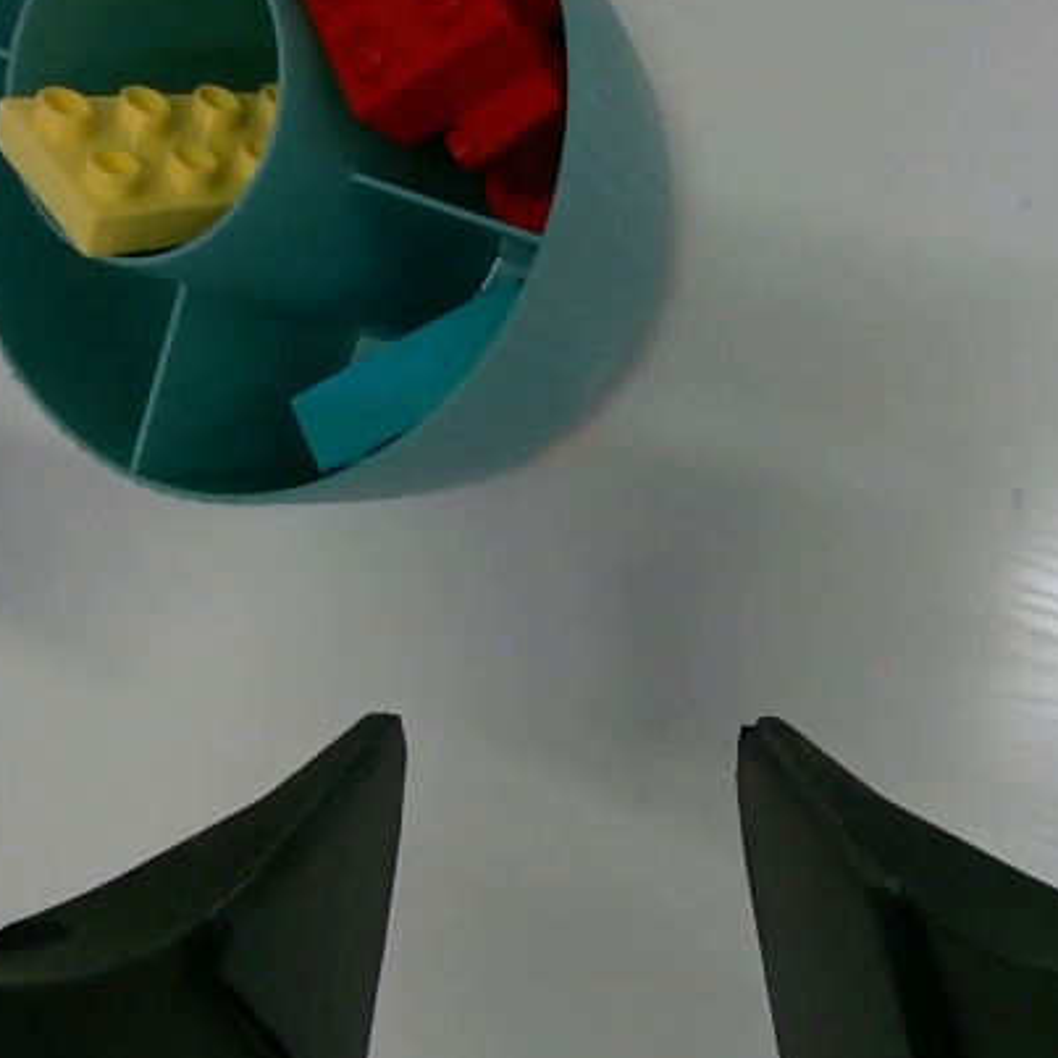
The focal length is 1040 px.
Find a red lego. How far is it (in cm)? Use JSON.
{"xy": [426, 27], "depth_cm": 17.3}
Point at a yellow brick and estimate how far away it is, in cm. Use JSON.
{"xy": [140, 166], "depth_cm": 18.5}
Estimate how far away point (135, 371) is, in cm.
25.5
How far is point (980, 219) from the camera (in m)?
0.247
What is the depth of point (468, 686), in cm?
29.8
